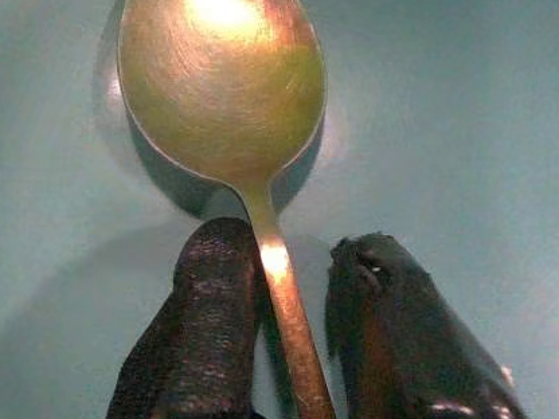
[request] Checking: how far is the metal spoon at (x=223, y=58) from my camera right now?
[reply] 10.1 centimeters
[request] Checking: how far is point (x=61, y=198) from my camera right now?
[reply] 10.3 centimeters
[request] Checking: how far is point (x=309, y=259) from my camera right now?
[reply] 10.7 centimeters
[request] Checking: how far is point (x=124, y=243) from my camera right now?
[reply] 10.4 centimeters
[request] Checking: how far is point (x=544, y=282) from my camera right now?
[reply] 10.8 centimeters
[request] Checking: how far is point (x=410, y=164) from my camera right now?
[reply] 11.2 centimeters
